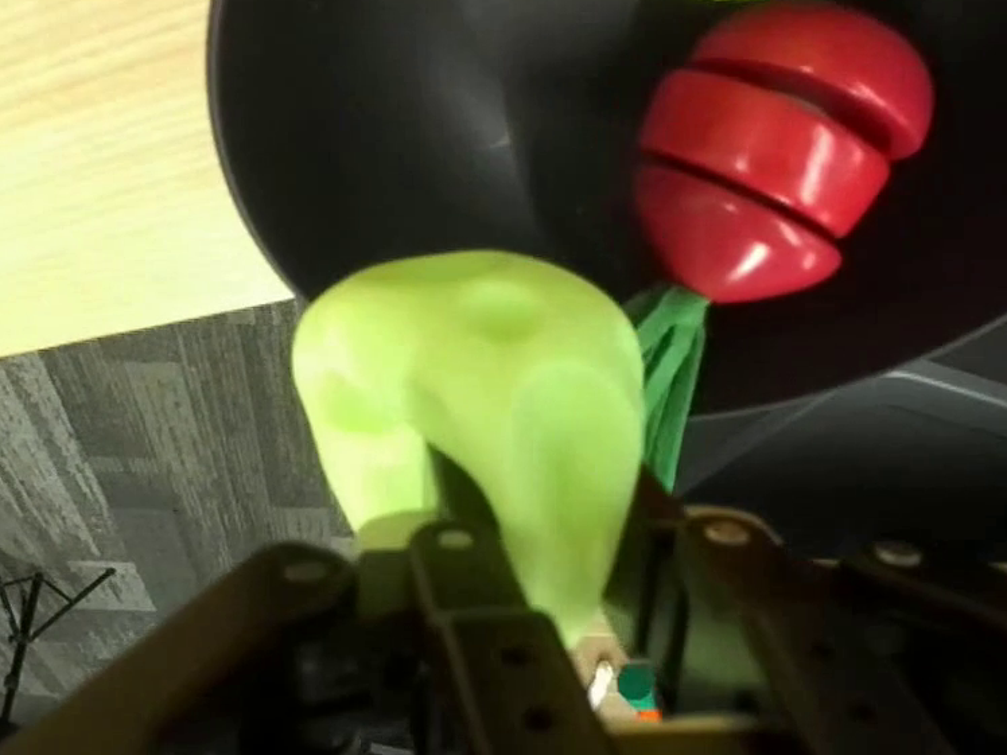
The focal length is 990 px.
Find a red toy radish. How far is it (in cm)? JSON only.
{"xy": [792, 109], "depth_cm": 18.0}
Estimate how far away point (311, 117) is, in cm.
19.4
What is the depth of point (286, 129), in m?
0.186
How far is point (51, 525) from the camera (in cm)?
224.8
